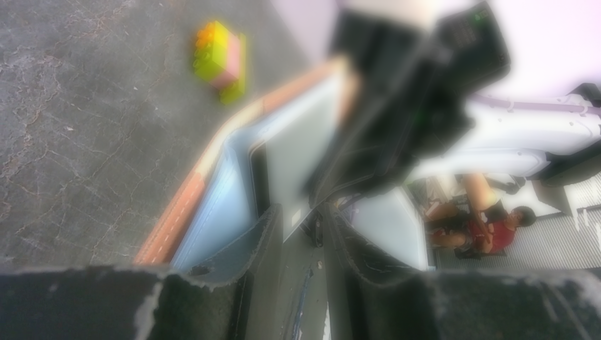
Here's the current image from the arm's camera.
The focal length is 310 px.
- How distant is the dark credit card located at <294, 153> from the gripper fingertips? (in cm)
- 3.0 centimetres
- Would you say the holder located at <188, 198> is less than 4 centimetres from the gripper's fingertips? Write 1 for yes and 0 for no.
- 0
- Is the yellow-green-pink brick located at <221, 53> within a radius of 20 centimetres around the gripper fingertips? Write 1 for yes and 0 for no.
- 0
